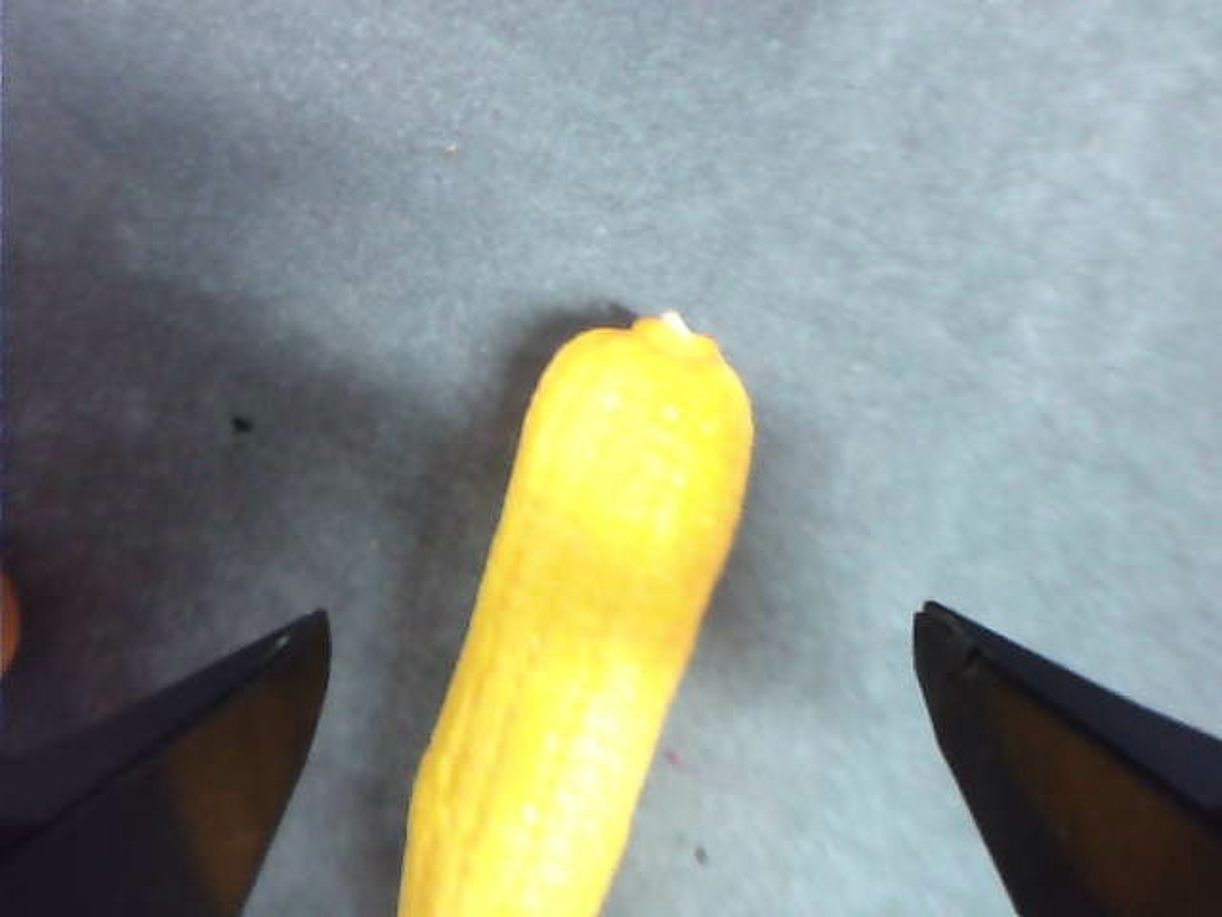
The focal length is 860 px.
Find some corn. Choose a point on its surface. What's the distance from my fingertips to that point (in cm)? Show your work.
Where the fingertips would meet: pixel (625, 635), depth ≈ 13.3 cm
Corn: pixel (583, 633), depth ≈ 14.2 cm
Ahead = object depth - fingertip depth = 14.2 - 13.3 = 0.9 cm
Right of the fingertips ≈ -0.7 cm
Down from the fingertips ≈ 0.1 cm
Distance = √(ahead² + right² + down²) = √(0.9² + (-0.7)² + 0.1²) = 1.1 cm
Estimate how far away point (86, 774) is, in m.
0.084
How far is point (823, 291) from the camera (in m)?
0.187
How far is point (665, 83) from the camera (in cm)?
18.7
